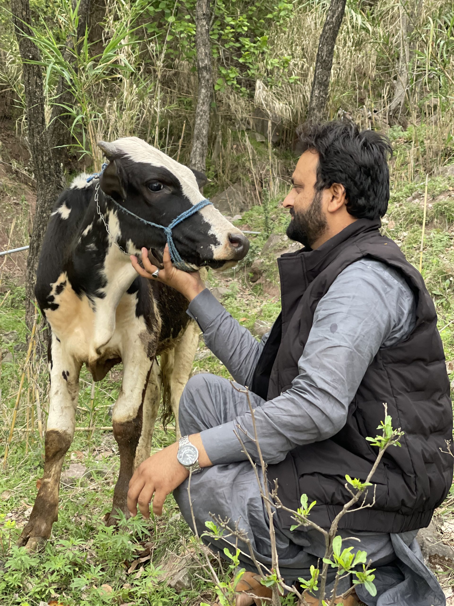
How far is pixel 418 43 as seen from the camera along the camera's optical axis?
1012 centimetres

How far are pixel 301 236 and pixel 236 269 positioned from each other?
5502 mm

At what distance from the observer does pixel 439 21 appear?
32.1ft

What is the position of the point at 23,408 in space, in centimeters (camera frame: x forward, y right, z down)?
(441, -148, 77)

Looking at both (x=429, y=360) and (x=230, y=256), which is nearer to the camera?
(x=429, y=360)

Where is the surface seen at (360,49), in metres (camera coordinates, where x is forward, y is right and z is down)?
(10.28, 2.27, -4.29)

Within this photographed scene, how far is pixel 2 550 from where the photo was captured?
9.84 ft

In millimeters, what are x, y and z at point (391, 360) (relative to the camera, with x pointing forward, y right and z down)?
(2330, 633, 221)

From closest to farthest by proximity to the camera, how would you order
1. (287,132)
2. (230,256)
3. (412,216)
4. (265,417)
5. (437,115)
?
(265,417)
(230,256)
(412,216)
(437,115)
(287,132)

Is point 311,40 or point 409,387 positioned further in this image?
point 311,40

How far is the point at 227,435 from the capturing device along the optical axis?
2344 millimetres

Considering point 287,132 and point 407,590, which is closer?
point 407,590

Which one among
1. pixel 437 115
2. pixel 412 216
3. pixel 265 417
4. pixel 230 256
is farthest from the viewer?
pixel 437 115

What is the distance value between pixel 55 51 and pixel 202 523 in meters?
3.54

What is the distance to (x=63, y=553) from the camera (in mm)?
2945

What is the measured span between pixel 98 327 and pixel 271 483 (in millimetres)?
1348

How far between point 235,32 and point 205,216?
26.4ft

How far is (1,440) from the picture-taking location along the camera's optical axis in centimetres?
435

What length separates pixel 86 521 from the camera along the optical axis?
326cm

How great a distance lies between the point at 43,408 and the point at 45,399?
7 cm

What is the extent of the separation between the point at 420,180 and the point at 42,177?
5053 mm

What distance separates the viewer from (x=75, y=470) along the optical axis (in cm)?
410

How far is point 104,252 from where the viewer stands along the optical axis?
10.6 ft
